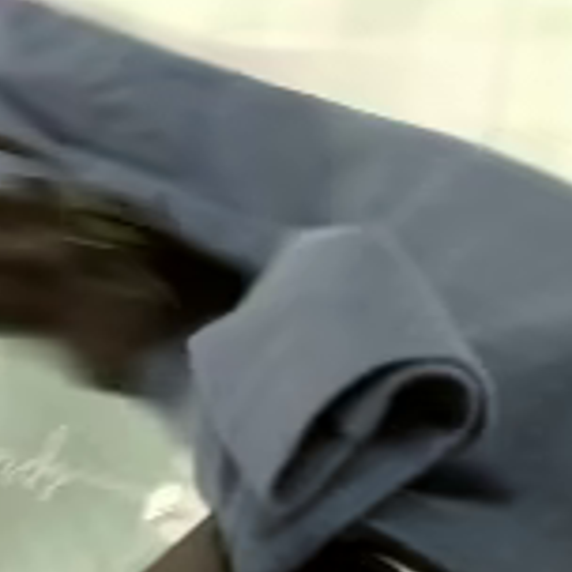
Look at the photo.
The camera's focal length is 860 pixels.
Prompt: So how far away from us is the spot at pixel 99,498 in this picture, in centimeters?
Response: It's about 51.4 cm away.

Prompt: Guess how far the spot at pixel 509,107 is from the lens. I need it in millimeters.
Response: 437 mm from the camera.

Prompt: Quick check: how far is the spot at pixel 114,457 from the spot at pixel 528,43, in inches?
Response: Straight line: 12.7 in.

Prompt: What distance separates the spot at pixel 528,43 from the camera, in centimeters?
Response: I'd estimate 43.7 cm.

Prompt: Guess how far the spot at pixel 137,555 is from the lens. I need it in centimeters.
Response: About 50.1 cm.

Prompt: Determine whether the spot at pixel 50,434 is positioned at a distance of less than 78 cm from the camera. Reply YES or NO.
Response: YES

